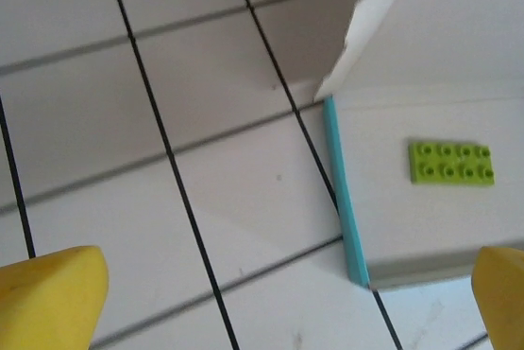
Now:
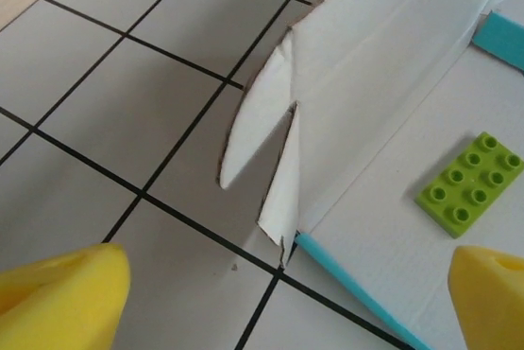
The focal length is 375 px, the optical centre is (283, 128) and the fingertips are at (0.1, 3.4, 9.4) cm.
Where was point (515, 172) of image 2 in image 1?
[483, 182]
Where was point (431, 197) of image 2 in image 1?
[420, 148]
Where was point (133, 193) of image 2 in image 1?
[245, 1]
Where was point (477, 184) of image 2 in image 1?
[453, 166]
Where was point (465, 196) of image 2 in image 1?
[440, 166]
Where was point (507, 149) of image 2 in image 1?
[490, 166]
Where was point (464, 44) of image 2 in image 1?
out of view
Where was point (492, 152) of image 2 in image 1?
[480, 159]
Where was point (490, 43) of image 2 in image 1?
out of view
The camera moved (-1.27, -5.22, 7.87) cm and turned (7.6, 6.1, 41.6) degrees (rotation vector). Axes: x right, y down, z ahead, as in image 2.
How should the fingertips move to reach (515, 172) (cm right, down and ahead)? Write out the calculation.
Same point in image 1: (483, 182)
Lens distortion: small
Corrected for the turn = (483, 182) rotated by (-7.6, -6.1, -41.6) degrees = (441, 98)
Parallax in x = 441 − 515 = -74 px
Pixels from centre = 441 − 283 = 158 px
Depth = (focal length × move right − pixels from centre × move ahead) ÷ parallax = (375 × (-1.27) − 158 × 7.87) ÷ (-74) = (-476.25 − 1243.46) ÷ (-74) = -1719.71 ÷ (-74) = 23.2 cm
Right of the camera ≈ 14.6 cm
Down from the camera ≈ 2.7 cm
From the fingertips = (right, down, depth) − fingertips = (14.6, 2.7, 23.2) − (0.1, 3.4, 9.4) = (14.5, -0.7, 13.8) cm
Between the fingers? no
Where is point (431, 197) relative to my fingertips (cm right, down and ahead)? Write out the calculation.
Same point in image 1: (420, 148)
Lens distortion: small
Corrected for the turn = (420, 148) rotated by (-7.6, -6.1, -41.6) degrees = (376, 113)
Parallax in y = 113 − 197 = -84 px
Pixels from centre = 113 − 128 = -15 px
Depth = (focal length × move down − pixels from centre × move ahead) ÷ parallax = (375 × (-5.22) − (-15) × 7.87) ÷ (-84) = (-1957.5 − (-118.05)) ÷ (-84) = -1839.45 ÷ (-84) = 21.9 cm
Right of the camera = (x − centre x) × depth ÷ focal length = (431 − 283) × 21.9 ÷ 375 = 8.6 cm
Down from the camera = (y − centre y) × depth ÷ focal length = (197 − 128) × 21.9 ÷ 375 = 4.0 cm
From the fingertips = (right, down, depth) − fingertips = (8.6, 4.0, 21.9) − (0.1, 3.4, 9.4) = (8.5, 0.6, 12.5) cm
Between the fingers? no
